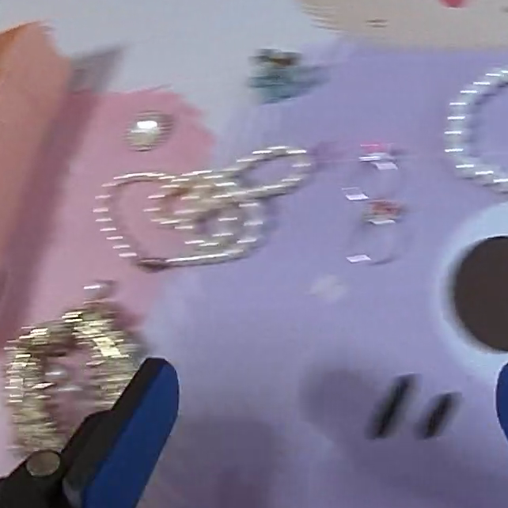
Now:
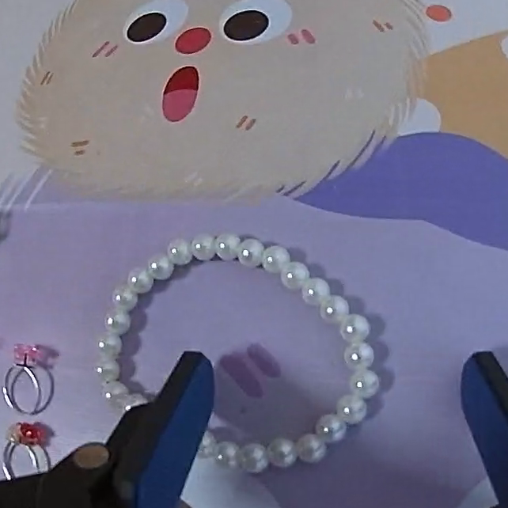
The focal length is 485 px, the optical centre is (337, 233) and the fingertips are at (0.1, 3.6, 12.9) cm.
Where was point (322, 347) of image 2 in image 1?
out of view
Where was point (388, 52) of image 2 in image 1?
out of view
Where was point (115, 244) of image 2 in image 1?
[435, 77]
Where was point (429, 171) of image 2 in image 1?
out of view
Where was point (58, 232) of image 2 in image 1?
[380, 74]
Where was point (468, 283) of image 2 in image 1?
out of view
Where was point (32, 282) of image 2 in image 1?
[364, 107]
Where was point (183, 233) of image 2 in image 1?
[492, 69]
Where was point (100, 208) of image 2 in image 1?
[415, 57]
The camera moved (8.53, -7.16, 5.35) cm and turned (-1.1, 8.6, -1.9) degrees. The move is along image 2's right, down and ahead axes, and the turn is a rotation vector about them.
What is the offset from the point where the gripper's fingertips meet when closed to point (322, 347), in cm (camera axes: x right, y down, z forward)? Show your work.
In image 1: out of view, so can't triangulate
Depth by eye ≈ 12.9 cm
Right of the camera = (x - centre x) × depth / focal length = (322 - 337) × 12.9 / 485 = -0.4 cm
Down from the camera = (y - centre y) × depth / focal length = (347 - 233) × 12.9 / 485 = 3.0 cm
Offset = (right, down, depth) - fingertips = (-0.4, 3.0, 12.9) - (0.1, 3.6, 12.9) = (-0.5, -0.6, 0.0) cm
Between the fingers? yes
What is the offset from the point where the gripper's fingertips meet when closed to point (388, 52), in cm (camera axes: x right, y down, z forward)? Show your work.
In image 1: out of view, so can't triangulate
Depth by eye ≈ 16.9 cm
Right of the camera ≈ 1.9 cm
Down from the camera ≈ -6.6 cm
Offset = (right, down, depth) - fingertips = (1.9, -6.6, 16.9) - (0.1, 3.6, 12.9) = (1.8, -10.2, 4.0) cm
Between the fingers? no
